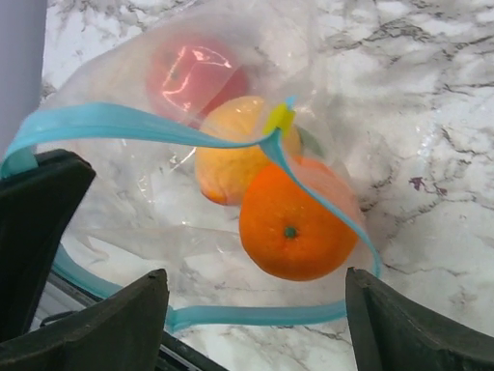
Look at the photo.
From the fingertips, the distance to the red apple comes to 20cm.
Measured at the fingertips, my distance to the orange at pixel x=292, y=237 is 6cm.
